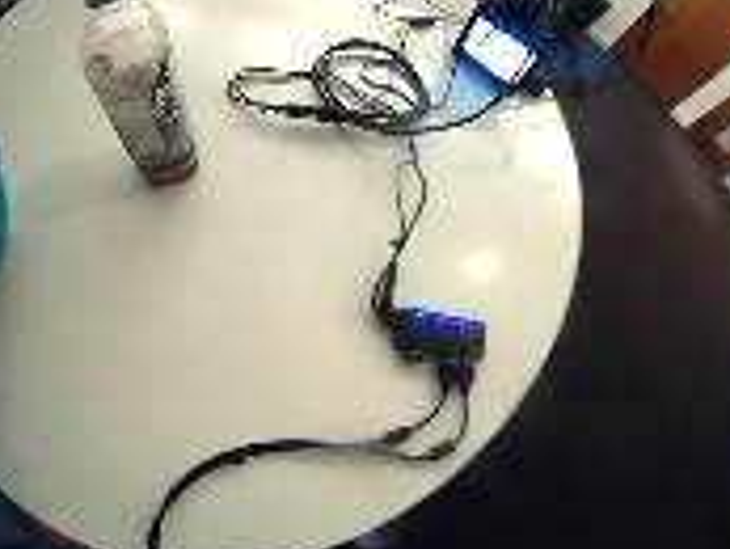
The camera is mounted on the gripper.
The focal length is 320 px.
For the spot at (284,496) versus the spot at (474,280), closer to the camera is the spot at (284,496).
Looking at the spot at (175,432) and the spot at (491,35), what sits nearer the lens is the spot at (175,432).
The direct distance between the spot at (605,339) and the spot at (474,280) works out to 116 cm.
Checking the spot at (162,297) against the spot at (626,179), the one with less depth is the spot at (162,297).
